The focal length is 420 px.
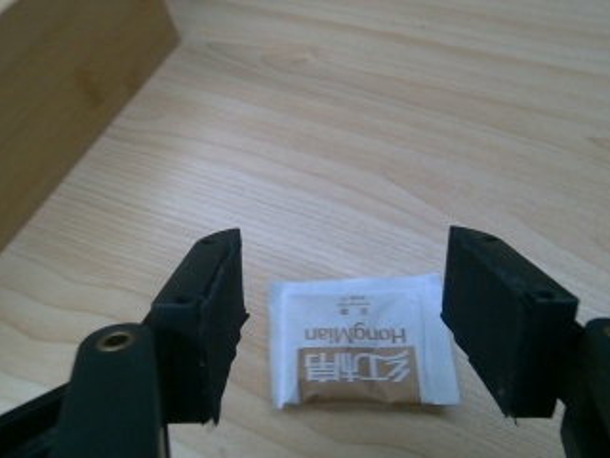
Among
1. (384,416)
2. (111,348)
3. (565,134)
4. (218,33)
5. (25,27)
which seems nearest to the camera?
(111,348)

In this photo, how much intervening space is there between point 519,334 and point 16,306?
0.655 feet

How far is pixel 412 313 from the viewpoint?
0.524 feet

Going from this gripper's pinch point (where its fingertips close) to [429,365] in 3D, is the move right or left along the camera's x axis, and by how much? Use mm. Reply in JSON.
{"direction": "right", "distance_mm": 36}

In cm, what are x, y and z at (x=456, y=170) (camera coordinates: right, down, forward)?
(7.2, -2.8, 19.5)

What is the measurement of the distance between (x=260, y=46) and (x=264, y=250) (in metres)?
0.137

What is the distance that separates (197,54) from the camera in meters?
0.253

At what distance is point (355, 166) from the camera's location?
0.662 ft

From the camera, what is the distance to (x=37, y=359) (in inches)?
6.71

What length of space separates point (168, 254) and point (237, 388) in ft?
0.222

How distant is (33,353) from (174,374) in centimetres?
13.8

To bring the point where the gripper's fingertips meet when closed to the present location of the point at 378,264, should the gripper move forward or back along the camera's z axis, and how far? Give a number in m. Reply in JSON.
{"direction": "forward", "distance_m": 0.064}

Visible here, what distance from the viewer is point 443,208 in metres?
0.186

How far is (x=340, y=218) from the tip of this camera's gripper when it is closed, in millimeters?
78

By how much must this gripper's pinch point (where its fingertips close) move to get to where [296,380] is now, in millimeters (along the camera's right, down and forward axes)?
(-13, 50, 41)

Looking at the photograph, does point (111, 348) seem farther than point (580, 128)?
No

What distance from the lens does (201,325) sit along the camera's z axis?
2.72 inches

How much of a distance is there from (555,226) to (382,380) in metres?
0.102

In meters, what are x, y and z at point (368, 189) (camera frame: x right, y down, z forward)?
(0.030, -0.018, 0.195)

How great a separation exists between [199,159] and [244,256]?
62 mm

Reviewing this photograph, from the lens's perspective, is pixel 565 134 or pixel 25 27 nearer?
pixel 25 27

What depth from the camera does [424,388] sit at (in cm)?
14.7

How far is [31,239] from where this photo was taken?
0.653 feet

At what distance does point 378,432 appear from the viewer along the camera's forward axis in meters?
0.147

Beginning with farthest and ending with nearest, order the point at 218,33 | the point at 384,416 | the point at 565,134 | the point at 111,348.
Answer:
1. the point at 218,33
2. the point at 565,134
3. the point at 384,416
4. the point at 111,348

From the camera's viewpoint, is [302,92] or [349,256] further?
[302,92]

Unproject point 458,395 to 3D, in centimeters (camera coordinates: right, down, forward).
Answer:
(5.5, 6.0, 14.7)
